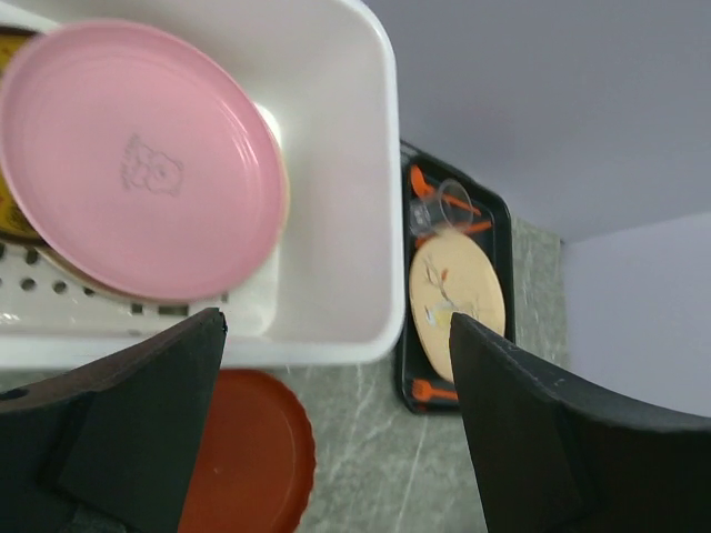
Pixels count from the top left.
depth at the spot at (666, 255): 0.755 m
closer one (the spot at (591, 340), the spot at (57, 47)): The spot at (57, 47)
the spot at (532, 474) distance from viewpoint: 0.080 m
estimated 3D distance, the spot at (532, 474) to the spot at (533, 219): 0.785 m
the spot at (533, 219)/the spot at (648, 51) farther from lens: The spot at (533, 219)
the spot at (410, 73) depth: 0.453 m
range the spot at (666, 255) to the spot at (410, 73): 0.602 m
